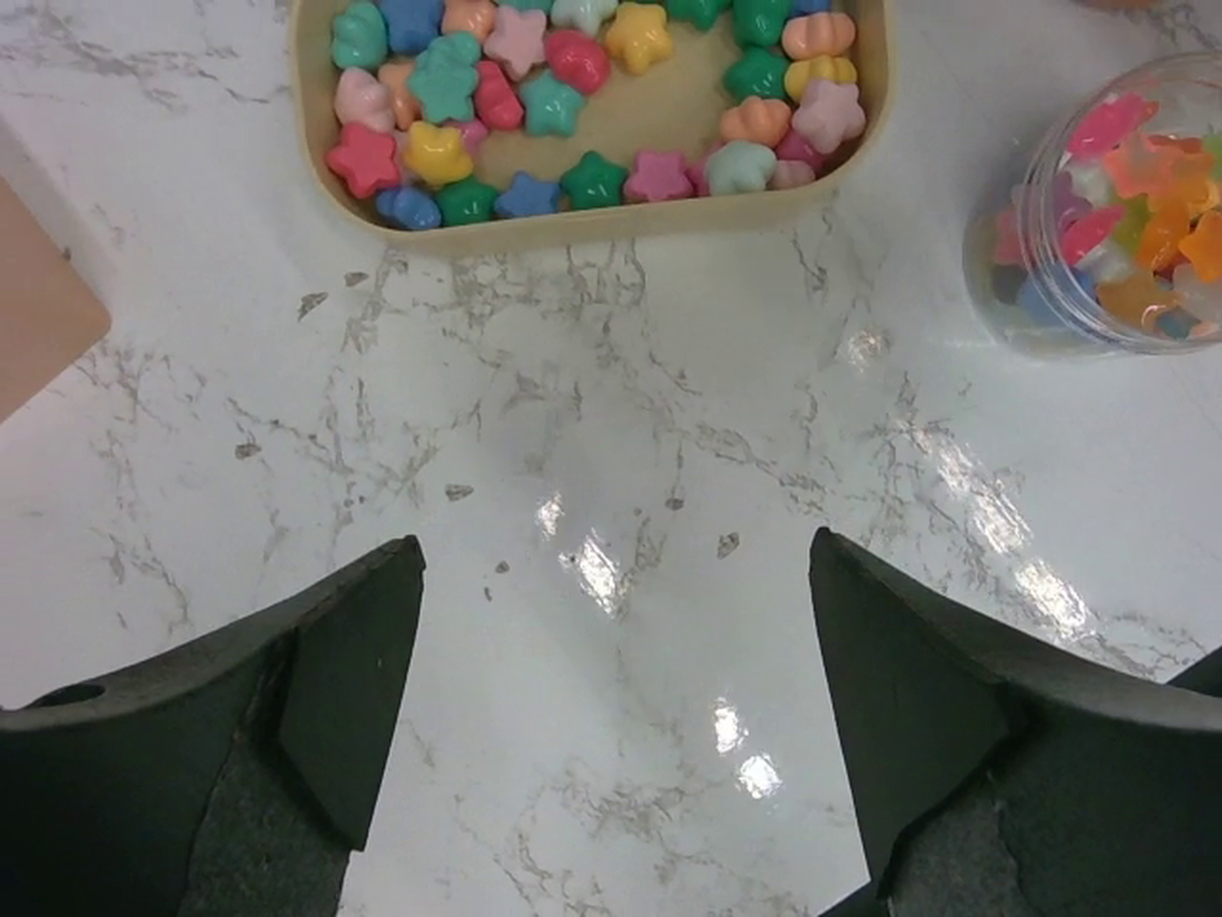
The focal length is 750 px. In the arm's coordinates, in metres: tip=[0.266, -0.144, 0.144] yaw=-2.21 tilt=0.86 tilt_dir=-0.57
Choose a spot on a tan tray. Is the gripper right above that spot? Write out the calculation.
Tan tray: at (663, 109)
Where the gripper would land: (648, 502)
Offset right in the picture ≈ 0.007 m
Offset up in the picture ≈ 0.143 m
Picture right, in the arm's axes = (cos(yaw), sin(yaw)) = (cos(-2.21), sin(-2.21)) = (-0.597, -0.803)
Picture up, in the arm's axes = (-sin(yaw), cos(yaw)) = (0.803, -0.597)
Move = offset right × picture right + offset up × picture up = 0.007 × (-0.597, -0.803) + 0.143 × (0.803, -0.597) = (0.111, -0.091) m
Target = tip + move = (0.266, -0.144) + (0.111, -0.091) = (0.377, -0.235) m
Distance to move = √(0.111² + (-0.091)²) = 0.144 m
Lined up (within 0.02 m)? 0.144 ≥ 0.02, so no
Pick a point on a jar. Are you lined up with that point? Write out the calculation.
Jar: at (1066, 281)
Where the gripper would land: (648, 502)
Offset right in the picture ≈ 0.127 m
Offset up in the picture ≈ 0.069 m
Picture right, in the arm's axes = (cos(yaw), sin(yaw)) = (cos(-2.21), sin(-2.21)) = (-0.597, -0.803)
Picture up, in the arm's axes = (-sin(yaw), cos(yaw)) = (0.803, -0.597)
Move = offset right × picture right + offset up × picture up = 0.127 × (-0.597, -0.803) + 0.069 × (0.803, -0.597) = (-0.020, -0.143) m
Target = tip + move = (0.266, -0.144) + (-0.020, -0.143) = (0.246, -0.287) m
Distance to move = √((-0.020)² + (-0.143)²) = 0.144 m
Lined up (within 0.02 m)? 0.144 ≥ 0.02, so no
